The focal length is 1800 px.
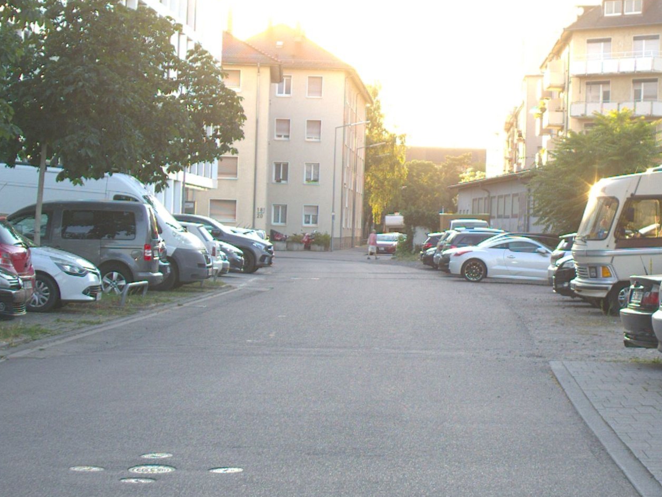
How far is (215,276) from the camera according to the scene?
40553mm

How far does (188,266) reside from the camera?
38.1 meters

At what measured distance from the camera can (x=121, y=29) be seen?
3077 cm

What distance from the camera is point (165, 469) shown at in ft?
36.3

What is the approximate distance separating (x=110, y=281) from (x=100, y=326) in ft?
13.5

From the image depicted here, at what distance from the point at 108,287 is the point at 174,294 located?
5588 mm

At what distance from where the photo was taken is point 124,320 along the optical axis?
26116 mm

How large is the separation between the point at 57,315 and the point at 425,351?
779 cm

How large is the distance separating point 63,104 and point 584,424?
60.7 ft

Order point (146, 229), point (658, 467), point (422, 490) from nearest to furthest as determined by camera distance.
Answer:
point (422, 490), point (658, 467), point (146, 229)

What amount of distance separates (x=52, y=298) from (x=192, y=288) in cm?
849

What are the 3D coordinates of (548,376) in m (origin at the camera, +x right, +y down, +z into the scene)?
(2.07, 1.21, 17.13)

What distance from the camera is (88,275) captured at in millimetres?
28162

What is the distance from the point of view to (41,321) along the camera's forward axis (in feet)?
78.4

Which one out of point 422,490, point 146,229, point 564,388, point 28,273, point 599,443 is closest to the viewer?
point 422,490

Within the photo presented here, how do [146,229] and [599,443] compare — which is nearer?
[599,443]

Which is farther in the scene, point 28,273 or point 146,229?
point 146,229

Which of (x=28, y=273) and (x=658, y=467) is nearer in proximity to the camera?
(x=658, y=467)

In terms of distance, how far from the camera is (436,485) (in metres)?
10.3

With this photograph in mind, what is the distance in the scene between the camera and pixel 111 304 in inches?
1167

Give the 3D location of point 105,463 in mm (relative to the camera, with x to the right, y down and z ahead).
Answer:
(-1377, 1305, 11018)

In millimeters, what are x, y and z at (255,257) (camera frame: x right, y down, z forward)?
(-2134, 257, 51153)

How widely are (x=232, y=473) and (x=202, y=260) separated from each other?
1086 inches
